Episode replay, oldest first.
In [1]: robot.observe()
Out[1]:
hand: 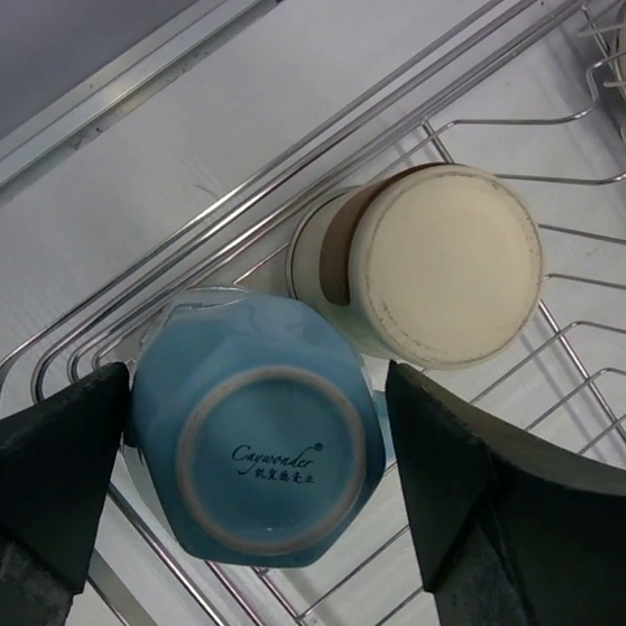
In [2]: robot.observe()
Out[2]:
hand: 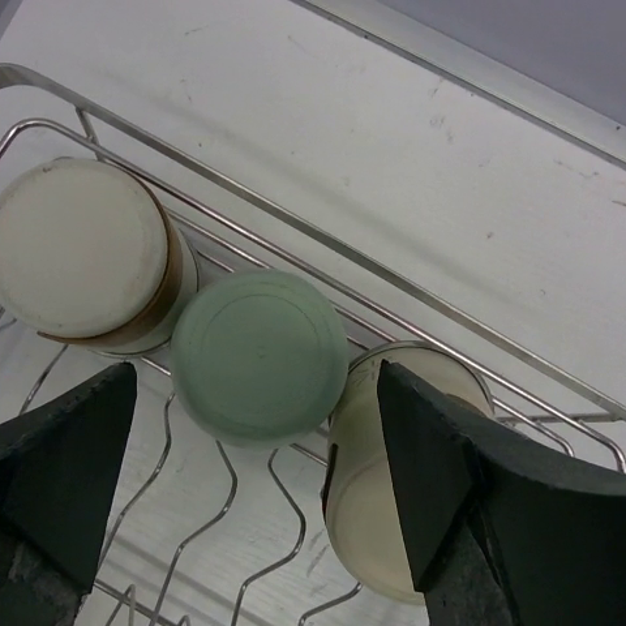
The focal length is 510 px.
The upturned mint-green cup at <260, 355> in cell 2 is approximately 5.7 cm in width.
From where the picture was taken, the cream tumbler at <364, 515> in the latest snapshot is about 16.7 cm away.
